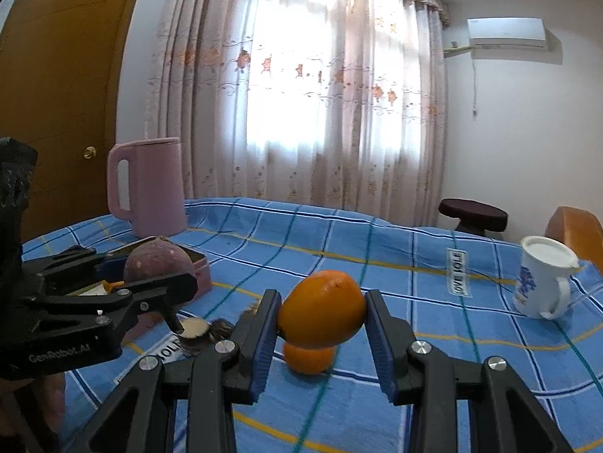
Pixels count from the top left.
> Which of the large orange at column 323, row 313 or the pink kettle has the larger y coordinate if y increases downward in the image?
the large orange
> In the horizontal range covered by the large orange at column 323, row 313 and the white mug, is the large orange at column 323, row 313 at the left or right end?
left
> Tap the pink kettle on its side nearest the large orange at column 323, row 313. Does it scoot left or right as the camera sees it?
left
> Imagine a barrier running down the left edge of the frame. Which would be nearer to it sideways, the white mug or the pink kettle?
the pink kettle
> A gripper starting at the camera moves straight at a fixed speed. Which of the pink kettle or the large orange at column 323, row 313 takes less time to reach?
the large orange
